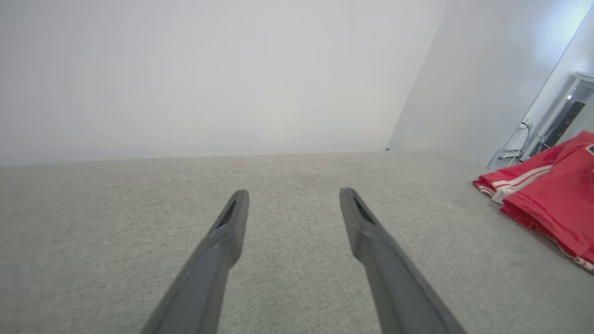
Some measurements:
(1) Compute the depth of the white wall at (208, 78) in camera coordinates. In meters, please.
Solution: 0.428
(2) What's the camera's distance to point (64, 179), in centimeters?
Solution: 24.1
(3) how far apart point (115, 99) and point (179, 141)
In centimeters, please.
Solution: 12.7
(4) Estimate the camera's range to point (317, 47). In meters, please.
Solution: 0.485
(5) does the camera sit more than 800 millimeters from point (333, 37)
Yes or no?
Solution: no
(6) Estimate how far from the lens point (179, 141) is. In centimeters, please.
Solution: 46.2
